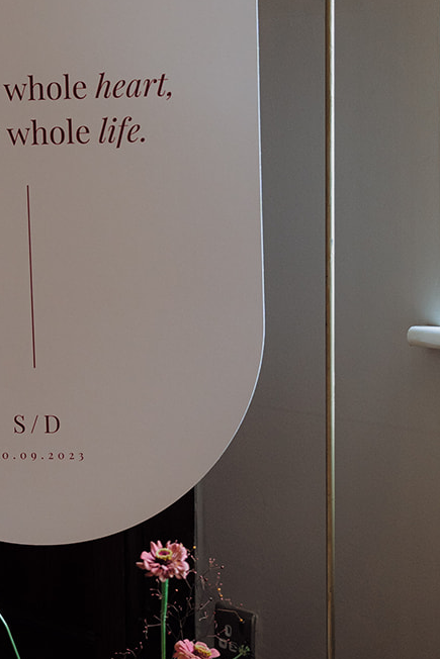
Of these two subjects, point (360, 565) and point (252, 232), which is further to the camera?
point (360, 565)

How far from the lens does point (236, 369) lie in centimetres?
228

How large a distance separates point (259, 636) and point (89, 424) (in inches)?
36.4

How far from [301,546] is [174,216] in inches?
36.5

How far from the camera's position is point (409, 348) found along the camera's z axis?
2.72 meters

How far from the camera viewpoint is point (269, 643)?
3.01m

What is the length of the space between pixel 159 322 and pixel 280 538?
82cm

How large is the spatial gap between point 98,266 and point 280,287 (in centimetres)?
71

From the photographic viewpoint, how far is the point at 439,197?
2.64 m

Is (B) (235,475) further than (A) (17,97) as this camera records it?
Yes

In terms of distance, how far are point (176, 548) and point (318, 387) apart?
0.57m

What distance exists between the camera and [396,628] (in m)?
2.79

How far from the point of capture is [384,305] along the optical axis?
275cm

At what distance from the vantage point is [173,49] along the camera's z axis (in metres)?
2.24

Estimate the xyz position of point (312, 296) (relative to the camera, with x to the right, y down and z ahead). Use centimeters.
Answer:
(18, -7, 286)

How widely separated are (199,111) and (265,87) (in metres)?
0.68

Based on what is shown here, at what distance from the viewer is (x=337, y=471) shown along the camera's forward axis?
2836 millimetres

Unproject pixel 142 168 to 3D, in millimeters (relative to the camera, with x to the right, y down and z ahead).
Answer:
(-123, -256, 2253)

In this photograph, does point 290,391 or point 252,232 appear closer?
point 252,232

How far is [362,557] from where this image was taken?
9.28 feet

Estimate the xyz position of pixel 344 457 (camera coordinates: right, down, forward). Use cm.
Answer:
(24, 25, 285)
